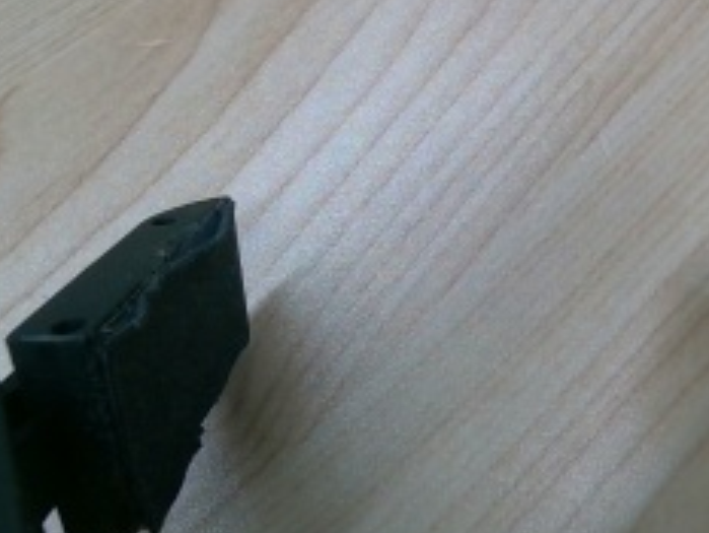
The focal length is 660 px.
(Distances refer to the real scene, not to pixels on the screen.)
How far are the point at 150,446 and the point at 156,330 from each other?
0.040 feet

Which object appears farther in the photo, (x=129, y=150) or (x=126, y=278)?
(x=129, y=150)

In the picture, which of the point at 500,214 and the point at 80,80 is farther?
the point at 80,80

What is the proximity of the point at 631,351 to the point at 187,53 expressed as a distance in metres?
0.097

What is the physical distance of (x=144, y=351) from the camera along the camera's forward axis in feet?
0.242

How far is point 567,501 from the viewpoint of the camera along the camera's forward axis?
0.091 meters

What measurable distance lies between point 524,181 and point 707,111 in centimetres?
3.7

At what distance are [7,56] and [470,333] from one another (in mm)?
102

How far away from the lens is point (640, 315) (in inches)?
3.90

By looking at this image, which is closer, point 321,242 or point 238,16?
point 321,242

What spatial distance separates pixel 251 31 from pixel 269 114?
0.065 ft

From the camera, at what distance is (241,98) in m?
0.124

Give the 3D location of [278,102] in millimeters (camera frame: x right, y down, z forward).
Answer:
(-13, -30, 123)

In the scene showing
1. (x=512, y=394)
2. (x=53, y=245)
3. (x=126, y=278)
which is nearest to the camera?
(x=126, y=278)

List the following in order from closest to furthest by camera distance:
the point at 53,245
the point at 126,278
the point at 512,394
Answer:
the point at 126,278
the point at 512,394
the point at 53,245

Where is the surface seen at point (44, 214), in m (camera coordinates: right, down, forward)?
(-0.052, -0.009, 0.120)

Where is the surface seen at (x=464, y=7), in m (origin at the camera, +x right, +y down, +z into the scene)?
(0.022, -0.051, 0.127)

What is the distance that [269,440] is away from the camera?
101 mm

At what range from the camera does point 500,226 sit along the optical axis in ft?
0.354

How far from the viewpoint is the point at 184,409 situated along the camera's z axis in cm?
8.2

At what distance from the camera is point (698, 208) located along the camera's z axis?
0.104m

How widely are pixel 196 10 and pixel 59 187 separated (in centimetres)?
4.3

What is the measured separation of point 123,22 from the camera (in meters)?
0.135
